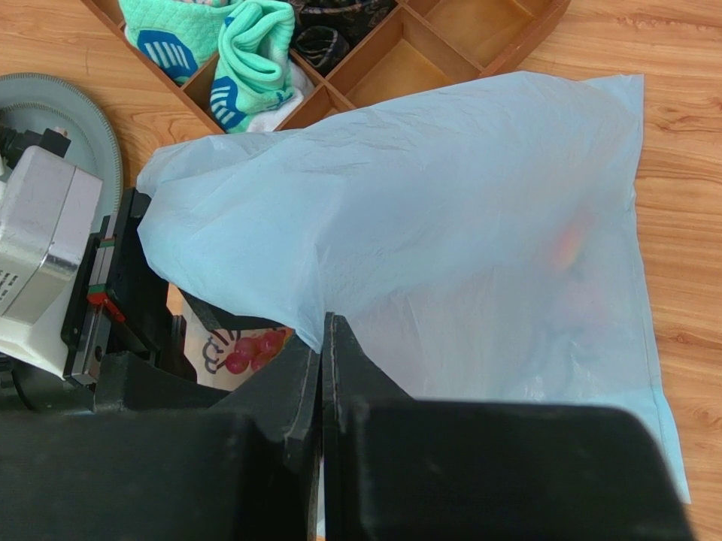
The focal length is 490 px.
Question: Need depth of pixel (316, 341) from the camera. Roughly is fine. Tell me briefly.
Answer: The depth of pixel (316, 341) is 122 mm.

Question: Find the depth of pixel (615, 225). Roughly is fine. Use a full sentence.
Answer: From the look of it, pixel (615, 225) is 382 mm from the camera.

Question: How far is pixel (436, 50) from me, looking through this camera? Roughly is fine. Tell me briefly.
Answer: The distance between the lens and pixel (436, 50) is 392 mm.

Question: Does the camera see pixel (370, 464) from a shorter distance than pixel (563, 345)? True or false?
Answer: true

Question: What's the length of the vector from pixel (563, 345) to pixel (699, 267)? Roughly is fine. Use a full sentence.
Answer: A straight line from pixel (563, 345) to pixel (699, 267) would be 126 mm long.

Question: Compute the depth of pixel (699, 267) in camera coordinates. Roughly is fine. Tell me briefly.
Answer: The z-distance from the camera to pixel (699, 267) is 387 mm.

